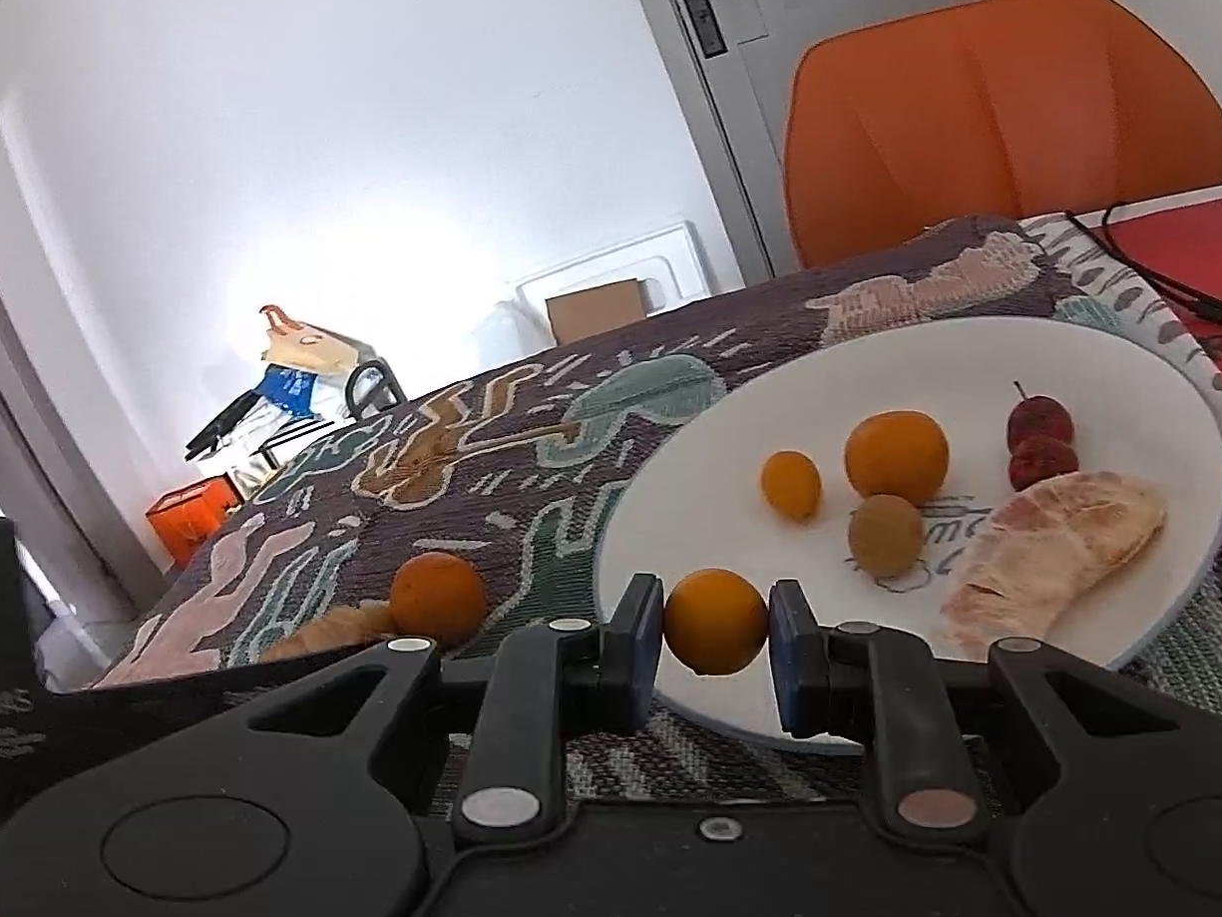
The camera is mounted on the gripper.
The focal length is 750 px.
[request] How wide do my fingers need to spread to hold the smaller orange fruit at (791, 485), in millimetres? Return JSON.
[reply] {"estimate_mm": 24}
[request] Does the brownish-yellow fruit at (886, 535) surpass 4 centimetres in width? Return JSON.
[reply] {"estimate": false}
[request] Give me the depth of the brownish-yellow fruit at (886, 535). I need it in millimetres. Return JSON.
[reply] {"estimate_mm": 231}
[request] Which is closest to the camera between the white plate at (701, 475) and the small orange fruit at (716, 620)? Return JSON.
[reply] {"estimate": "small orange fruit"}
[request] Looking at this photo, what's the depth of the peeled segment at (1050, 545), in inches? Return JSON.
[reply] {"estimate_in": 8}
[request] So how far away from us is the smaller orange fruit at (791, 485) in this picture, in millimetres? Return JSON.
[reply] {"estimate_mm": 276}
